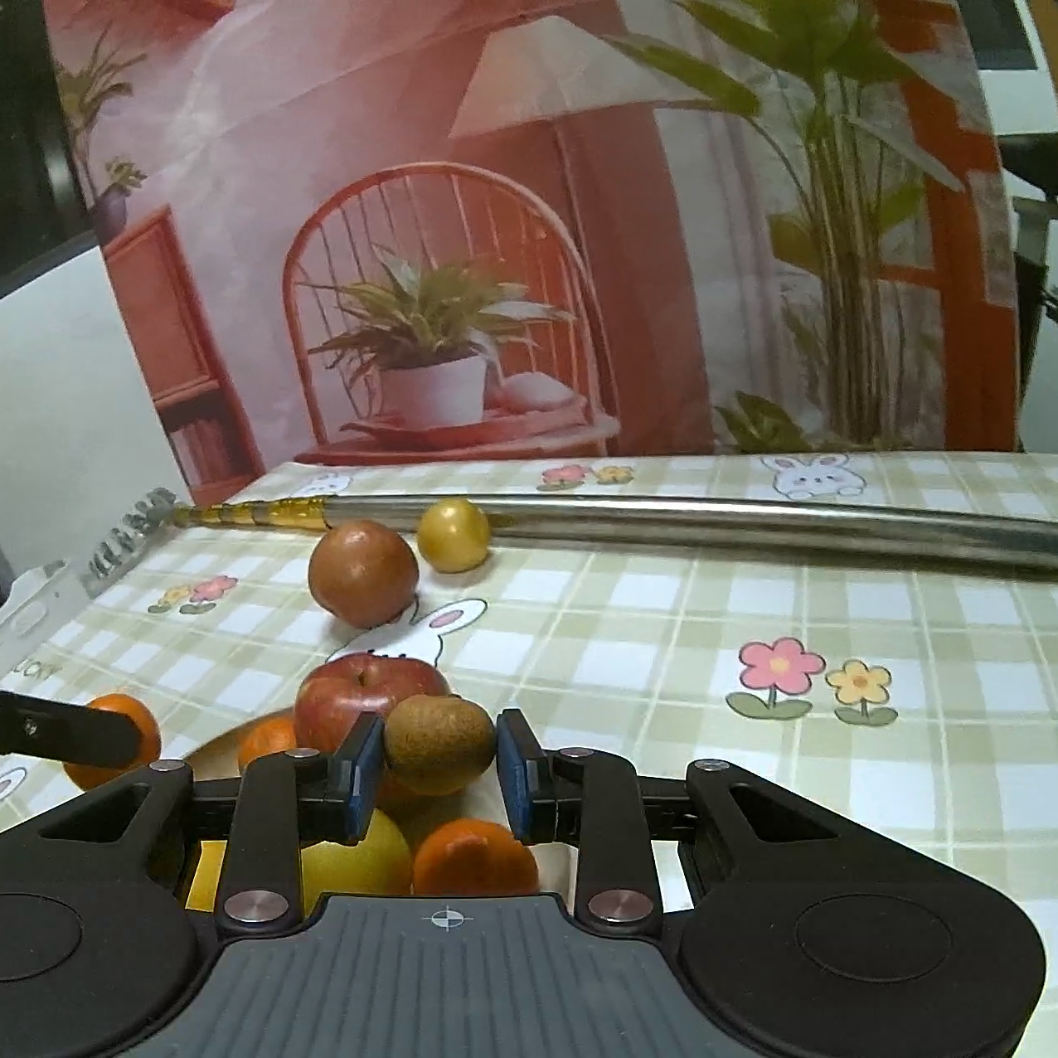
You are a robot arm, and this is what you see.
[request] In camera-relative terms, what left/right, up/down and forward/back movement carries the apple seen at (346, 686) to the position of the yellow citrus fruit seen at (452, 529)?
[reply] right by 4.1 cm, up by 7.0 cm and forward by 16.0 cm
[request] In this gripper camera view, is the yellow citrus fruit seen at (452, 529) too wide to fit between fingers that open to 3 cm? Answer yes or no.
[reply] yes
